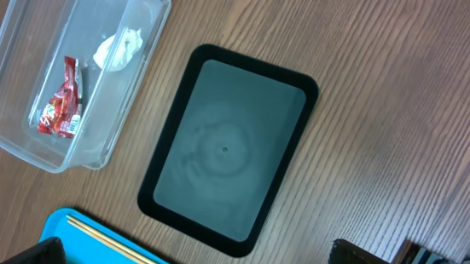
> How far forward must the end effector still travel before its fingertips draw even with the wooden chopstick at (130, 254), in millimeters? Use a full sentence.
The forward offset of the wooden chopstick at (130, 254) from the gripper's fingertips along the approach axis is 277 mm.
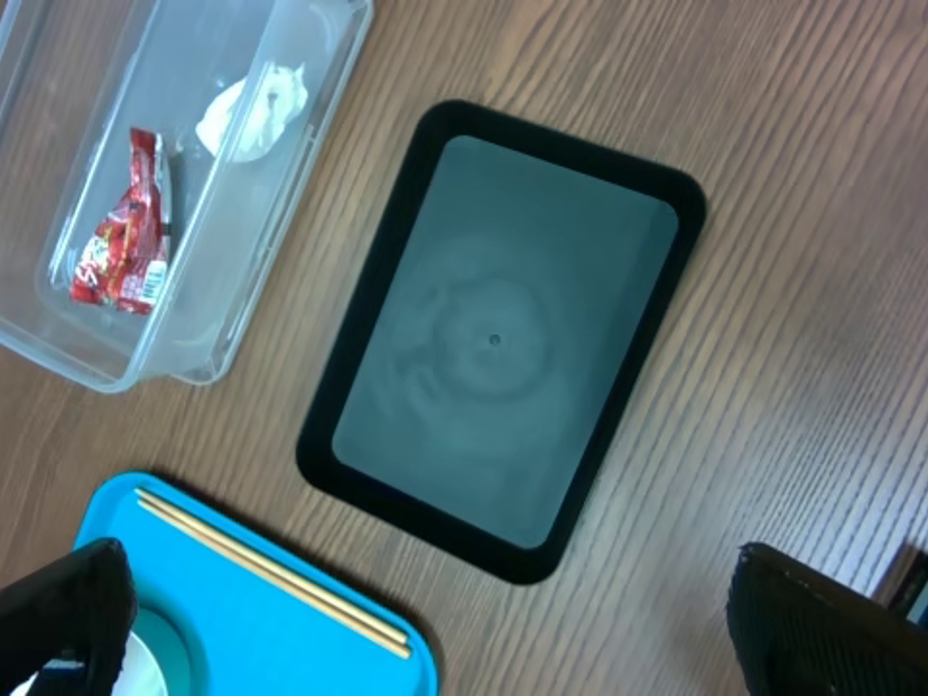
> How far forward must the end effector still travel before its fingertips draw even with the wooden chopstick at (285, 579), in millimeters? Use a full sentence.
The forward offset of the wooden chopstick at (285, 579) from the gripper's fingertips along the approach axis is 276 mm.
